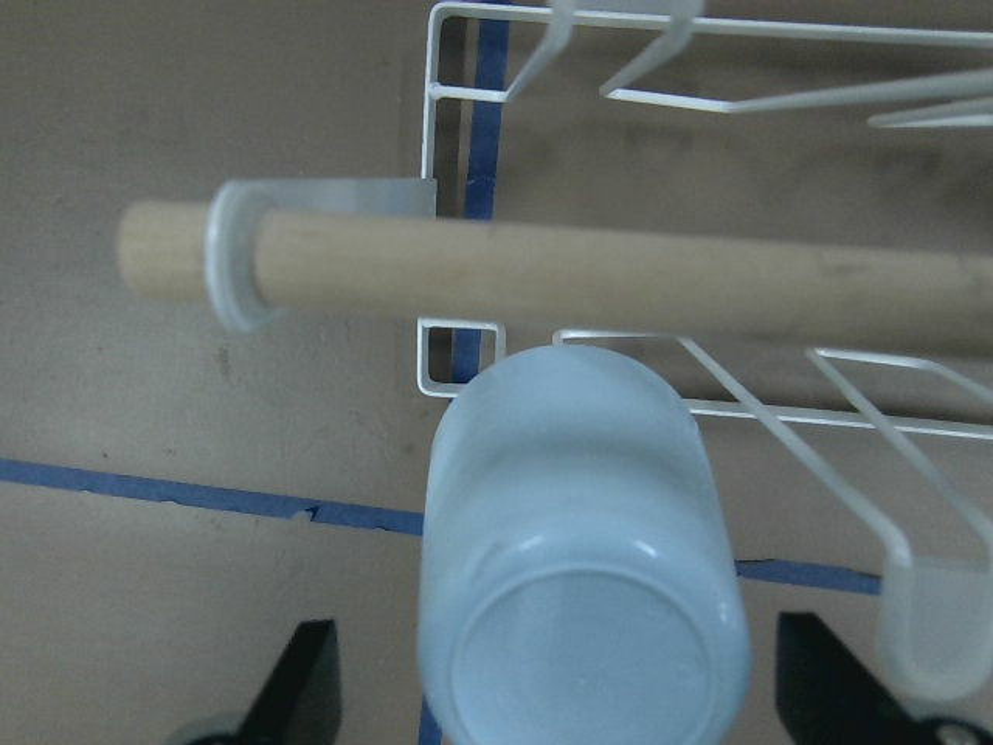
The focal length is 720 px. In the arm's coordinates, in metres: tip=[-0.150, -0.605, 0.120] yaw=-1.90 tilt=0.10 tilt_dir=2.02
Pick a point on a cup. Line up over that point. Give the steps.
Cup: pixel (584, 621)
Where the gripper would land: (552, 632)
Gap right in the image ≈ 0.005 m
Gap up in the image ≈ 0.025 m
Image right, in the arm's axes = (cos(yaw), sin(yaw)) = (cos(-1.90), sin(-1.90)) = (-0.323, -0.946)
Image up, in the arm's axes = (-sin(yaw), cos(yaw)) = (0.946, -0.323)
Move = gap right × image right + gap up × image up = 0.005 × (-0.323, -0.946) + 0.025 × (0.946, -0.323) = (0.022, -0.013) m
New position = tip + move = (-0.150, -0.605) + (0.022, -0.013) = (-0.128, -0.618) m
Distance to move = √(0.022² + (-0.013)²) = 0.026 m
Lined up before the move (within 0.02 m)? 0.026 ≥ 0.02, so no
